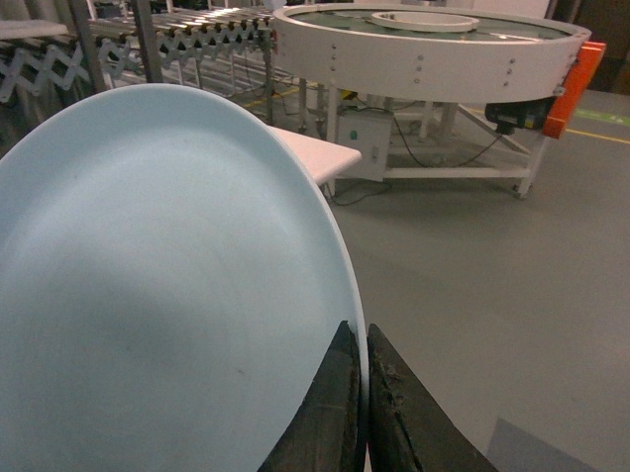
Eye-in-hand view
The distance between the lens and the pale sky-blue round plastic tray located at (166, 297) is 132 millimetres.
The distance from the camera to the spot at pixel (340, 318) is 107 millimetres.
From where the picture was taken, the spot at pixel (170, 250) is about 135 millimetres away.
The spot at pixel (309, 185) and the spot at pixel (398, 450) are 65 millimetres apart.
